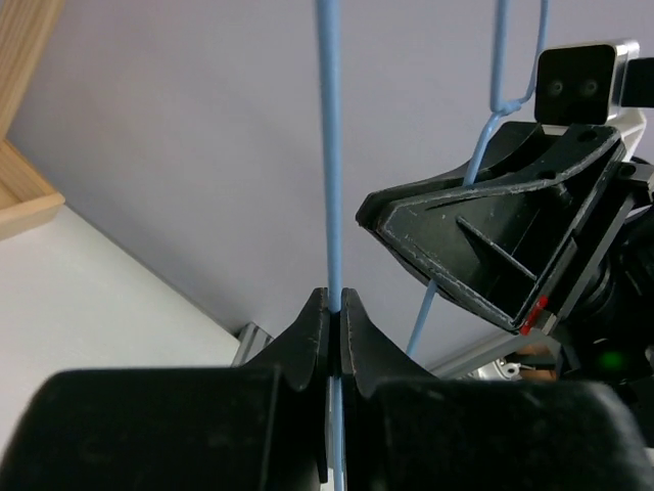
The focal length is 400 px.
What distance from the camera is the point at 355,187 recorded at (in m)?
0.577

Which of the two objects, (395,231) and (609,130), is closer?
(395,231)

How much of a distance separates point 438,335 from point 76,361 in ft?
1.824

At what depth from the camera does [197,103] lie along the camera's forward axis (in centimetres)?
54.0

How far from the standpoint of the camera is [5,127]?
1.615 ft

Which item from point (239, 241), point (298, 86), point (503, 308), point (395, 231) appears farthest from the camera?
point (239, 241)

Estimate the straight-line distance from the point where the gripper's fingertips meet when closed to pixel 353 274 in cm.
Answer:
51.3

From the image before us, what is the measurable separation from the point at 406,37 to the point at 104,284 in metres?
0.521

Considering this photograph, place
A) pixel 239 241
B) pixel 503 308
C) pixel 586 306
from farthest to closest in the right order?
pixel 239 241 > pixel 586 306 > pixel 503 308

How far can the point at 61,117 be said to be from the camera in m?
0.576

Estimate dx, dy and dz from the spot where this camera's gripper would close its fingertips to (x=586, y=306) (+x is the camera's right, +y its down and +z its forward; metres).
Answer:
(0.138, 0.014, 0.068)

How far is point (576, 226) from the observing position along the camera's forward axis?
17.2cm

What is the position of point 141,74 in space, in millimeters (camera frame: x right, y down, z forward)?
(-255, -230, 529)

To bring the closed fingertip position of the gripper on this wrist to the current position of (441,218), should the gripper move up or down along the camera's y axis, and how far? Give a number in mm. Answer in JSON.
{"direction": "up", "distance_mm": 30}

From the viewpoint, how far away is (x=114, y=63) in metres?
0.526

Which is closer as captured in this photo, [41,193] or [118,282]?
[41,193]

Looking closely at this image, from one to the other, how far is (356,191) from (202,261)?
0.969 ft

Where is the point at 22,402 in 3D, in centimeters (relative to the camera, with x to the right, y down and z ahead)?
(-33.2, 16.8, 42.4)

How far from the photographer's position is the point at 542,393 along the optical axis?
1.28 inches

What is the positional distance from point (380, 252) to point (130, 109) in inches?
16.49

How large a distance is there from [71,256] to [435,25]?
564 millimetres

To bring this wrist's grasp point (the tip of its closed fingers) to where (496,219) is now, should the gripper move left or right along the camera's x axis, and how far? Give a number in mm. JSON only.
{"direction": "right", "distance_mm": 67}

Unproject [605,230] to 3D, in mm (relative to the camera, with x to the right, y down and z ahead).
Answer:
(124, -7, 179)

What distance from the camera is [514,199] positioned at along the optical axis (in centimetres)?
16.8

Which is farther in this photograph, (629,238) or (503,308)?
(629,238)

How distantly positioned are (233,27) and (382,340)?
504 millimetres

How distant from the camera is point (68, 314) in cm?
50.8
